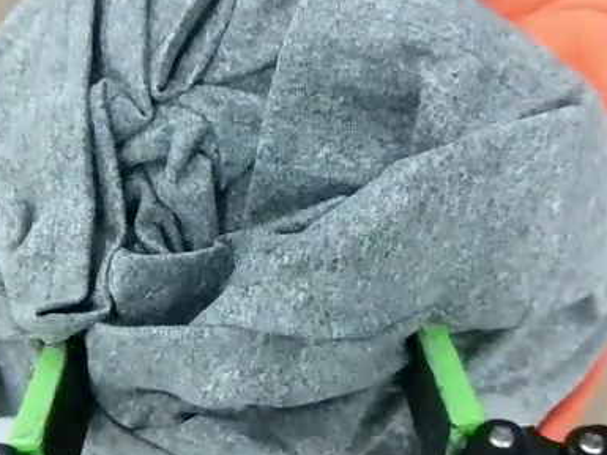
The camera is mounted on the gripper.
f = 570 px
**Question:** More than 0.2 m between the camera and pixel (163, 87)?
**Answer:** no

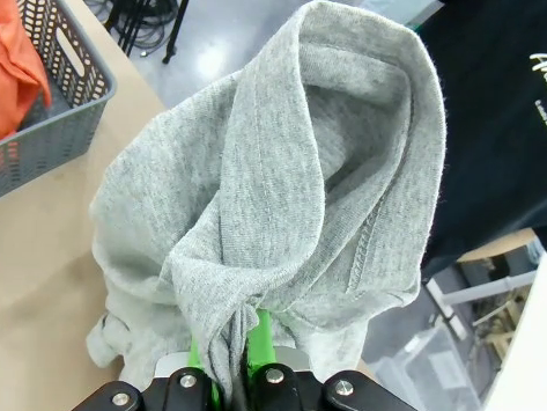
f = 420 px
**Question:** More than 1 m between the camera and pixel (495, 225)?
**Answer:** no

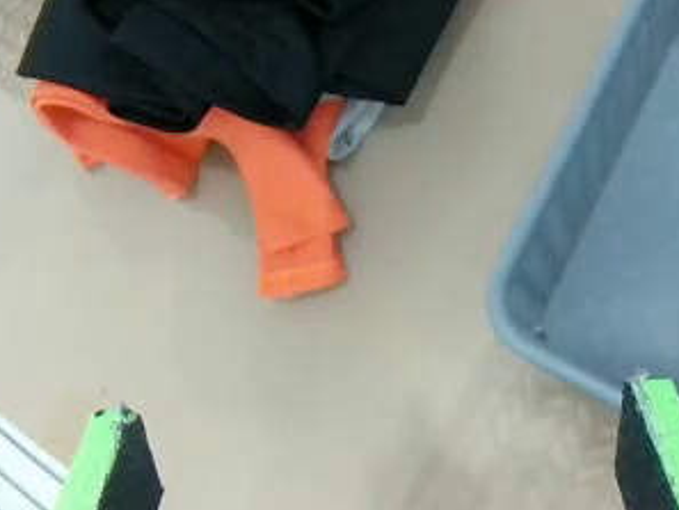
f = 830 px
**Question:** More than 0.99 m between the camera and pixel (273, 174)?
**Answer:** no

